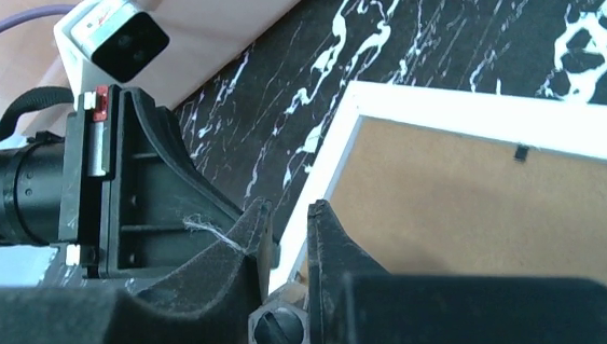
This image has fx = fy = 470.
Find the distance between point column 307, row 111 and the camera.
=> Point column 307, row 111 sits about 31.5 centimetres away.
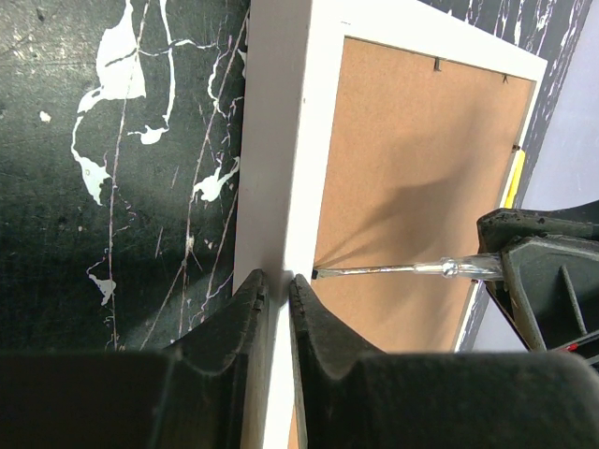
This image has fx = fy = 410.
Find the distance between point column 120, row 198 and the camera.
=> Point column 120, row 198 sits about 11.2 centimetres away.
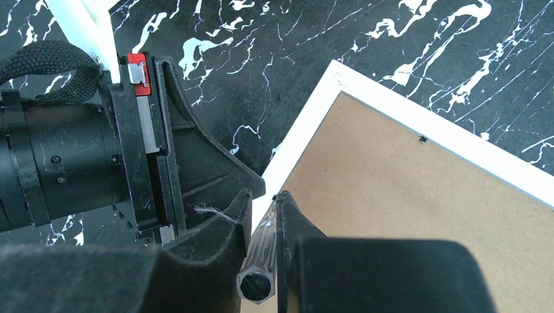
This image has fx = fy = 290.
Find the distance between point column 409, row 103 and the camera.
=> Point column 409, row 103 sits about 22.1 centimetres away.
